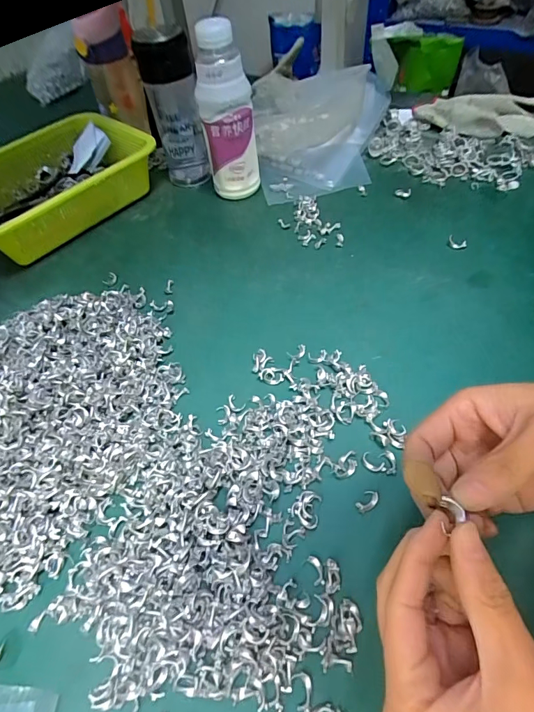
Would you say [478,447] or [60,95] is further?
[60,95]

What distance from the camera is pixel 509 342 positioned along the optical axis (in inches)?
15.30

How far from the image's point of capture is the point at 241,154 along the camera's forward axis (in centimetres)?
53.8

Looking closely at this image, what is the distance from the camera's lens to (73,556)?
0.994 ft

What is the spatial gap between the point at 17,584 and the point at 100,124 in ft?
1.953

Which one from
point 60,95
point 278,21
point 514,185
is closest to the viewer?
point 514,185

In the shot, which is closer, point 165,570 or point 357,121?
point 165,570

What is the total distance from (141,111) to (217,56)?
308 millimetres

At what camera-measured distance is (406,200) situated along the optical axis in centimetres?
54.5

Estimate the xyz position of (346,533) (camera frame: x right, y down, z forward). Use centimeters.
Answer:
(5.8, 13.0, 29.7)

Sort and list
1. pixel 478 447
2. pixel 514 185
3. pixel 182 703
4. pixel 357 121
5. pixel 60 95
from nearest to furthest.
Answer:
pixel 478 447
pixel 182 703
pixel 514 185
pixel 357 121
pixel 60 95

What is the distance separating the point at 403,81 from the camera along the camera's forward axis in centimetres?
132.1

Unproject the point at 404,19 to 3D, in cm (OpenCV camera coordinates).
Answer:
(51.1, -124.8, 150.3)

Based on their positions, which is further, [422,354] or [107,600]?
[422,354]

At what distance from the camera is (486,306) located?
42.0 centimetres

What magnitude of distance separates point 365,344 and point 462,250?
0.187m

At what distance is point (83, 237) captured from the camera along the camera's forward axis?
0.551 metres

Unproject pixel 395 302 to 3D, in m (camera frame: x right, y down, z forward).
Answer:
(0.139, -0.059, 0.439)

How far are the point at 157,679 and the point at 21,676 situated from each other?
91 millimetres

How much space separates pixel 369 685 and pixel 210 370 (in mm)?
269

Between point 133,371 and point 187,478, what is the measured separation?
0.398 ft

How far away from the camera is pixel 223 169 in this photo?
54.7cm

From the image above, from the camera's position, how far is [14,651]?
27.1 centimetres
